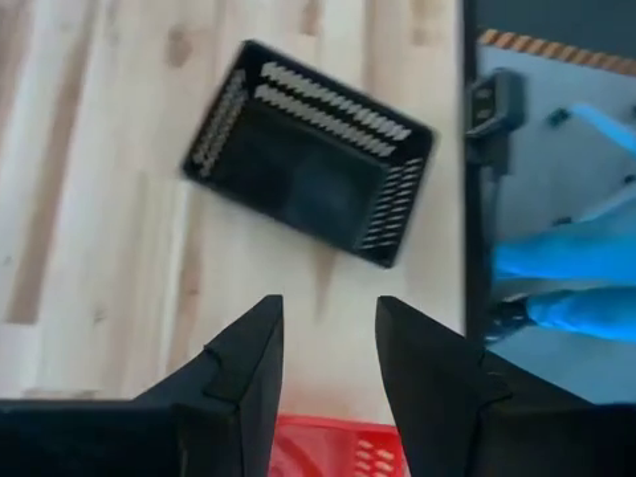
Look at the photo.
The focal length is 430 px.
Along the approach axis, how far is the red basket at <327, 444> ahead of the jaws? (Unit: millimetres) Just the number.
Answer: 141
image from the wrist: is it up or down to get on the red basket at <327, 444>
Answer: down
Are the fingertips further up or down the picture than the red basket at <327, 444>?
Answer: up
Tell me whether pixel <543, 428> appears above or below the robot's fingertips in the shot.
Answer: below
